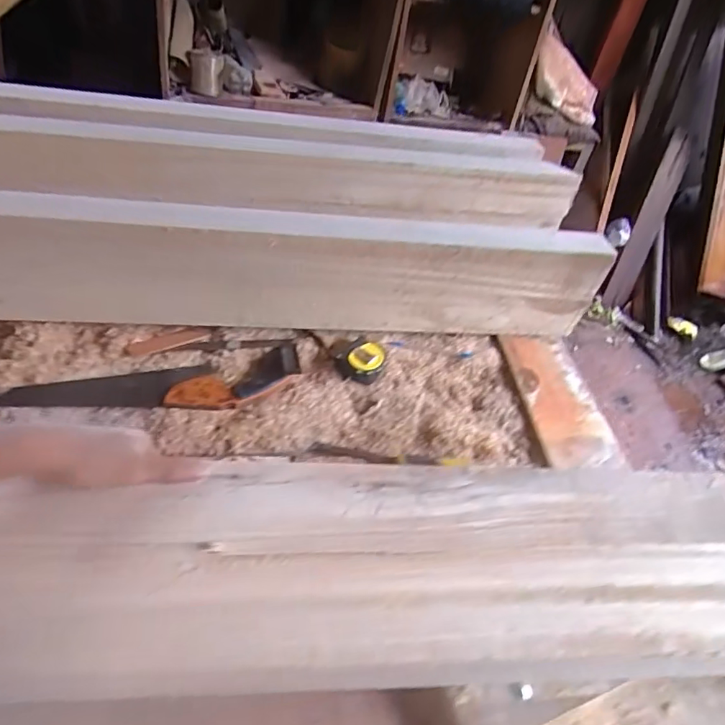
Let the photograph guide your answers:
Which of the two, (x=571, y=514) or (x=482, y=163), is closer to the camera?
(x=571, y=514)

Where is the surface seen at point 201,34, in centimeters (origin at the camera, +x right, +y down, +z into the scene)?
(-57.9, -118.3, 182.3)

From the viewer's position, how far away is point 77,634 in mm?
365

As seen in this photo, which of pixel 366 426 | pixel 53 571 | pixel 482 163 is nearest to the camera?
pixel 53 571

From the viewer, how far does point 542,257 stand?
773mm

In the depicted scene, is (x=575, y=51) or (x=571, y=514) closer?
(x=571, y=514)

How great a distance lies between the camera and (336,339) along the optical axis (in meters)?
0.836

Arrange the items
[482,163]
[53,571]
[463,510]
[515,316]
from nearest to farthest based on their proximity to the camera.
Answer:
[53,571], [463,510], [515,316], [482,163]

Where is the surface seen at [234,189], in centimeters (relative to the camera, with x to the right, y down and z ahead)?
(-22.8, -30.7, 89.9)

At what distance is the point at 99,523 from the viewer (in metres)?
0.418

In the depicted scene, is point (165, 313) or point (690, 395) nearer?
point (165, 313)

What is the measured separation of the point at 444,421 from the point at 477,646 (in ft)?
1.190

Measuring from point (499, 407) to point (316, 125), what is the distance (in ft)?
2.135

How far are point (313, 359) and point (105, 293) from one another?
31.3cm

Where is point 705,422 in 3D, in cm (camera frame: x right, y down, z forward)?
(144.7, 25.3, 213.5)

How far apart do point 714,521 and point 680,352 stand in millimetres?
2278

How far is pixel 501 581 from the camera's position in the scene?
0.432 meters

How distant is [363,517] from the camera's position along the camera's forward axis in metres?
0.454

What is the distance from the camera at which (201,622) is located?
38.2cm

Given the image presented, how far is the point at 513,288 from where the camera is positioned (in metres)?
0.802

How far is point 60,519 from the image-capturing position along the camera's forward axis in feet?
1.366

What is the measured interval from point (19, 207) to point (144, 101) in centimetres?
38.4

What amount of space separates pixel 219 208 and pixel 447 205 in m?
0.480
